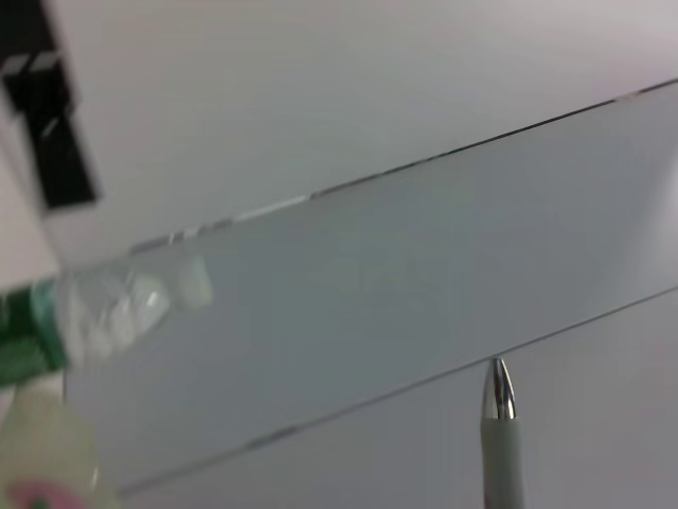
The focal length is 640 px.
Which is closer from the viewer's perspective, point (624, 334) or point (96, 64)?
point (624, 334)

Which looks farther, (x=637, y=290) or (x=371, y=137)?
(x=371, y=137)

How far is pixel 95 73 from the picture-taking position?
0.758 metres

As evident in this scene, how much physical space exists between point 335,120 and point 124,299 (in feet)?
1.794

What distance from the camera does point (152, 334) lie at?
0.735 meters

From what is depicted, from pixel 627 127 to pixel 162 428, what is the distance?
2.489 feet

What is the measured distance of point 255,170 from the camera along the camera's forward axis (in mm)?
879

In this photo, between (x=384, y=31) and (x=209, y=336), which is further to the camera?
(x=384, y=31)

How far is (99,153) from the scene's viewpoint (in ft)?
2.641

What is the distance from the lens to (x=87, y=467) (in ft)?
1.600

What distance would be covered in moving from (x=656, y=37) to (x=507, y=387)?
66.9 cm

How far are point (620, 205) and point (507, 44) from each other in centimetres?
28.1

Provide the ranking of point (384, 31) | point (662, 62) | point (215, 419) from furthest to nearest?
point (662, 62)
point (384, 31)
point (215, 419)

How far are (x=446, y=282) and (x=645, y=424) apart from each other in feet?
0.840

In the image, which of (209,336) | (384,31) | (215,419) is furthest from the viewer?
(384,31)

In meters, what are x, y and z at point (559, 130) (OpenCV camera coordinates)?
(0.319, -0.187, 0.964)

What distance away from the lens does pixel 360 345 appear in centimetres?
67.1

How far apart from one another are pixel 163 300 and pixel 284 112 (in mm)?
500

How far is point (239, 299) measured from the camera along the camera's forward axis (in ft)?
2.497

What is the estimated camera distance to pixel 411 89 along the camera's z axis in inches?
35.04

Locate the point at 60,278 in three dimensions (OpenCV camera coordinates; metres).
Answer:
(-0.172, 0.013, 0.390)

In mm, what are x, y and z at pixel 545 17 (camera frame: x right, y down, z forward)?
(277, -332, 901)

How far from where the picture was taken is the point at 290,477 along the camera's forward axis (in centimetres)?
55.4
